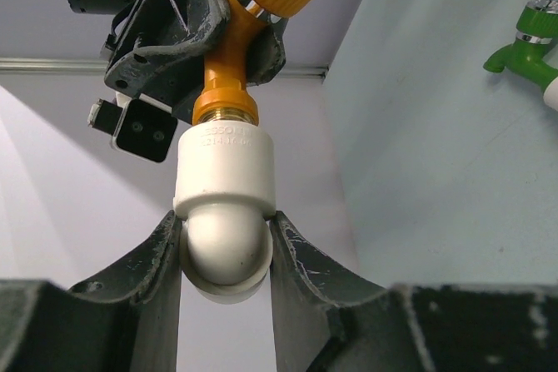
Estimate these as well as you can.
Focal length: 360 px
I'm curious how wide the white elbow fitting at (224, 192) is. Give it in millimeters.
~35 millimetres
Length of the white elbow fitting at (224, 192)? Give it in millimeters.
~63 millimetres
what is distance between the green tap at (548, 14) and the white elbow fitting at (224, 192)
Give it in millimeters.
~387 millimetres
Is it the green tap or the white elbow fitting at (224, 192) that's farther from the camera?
the green tap
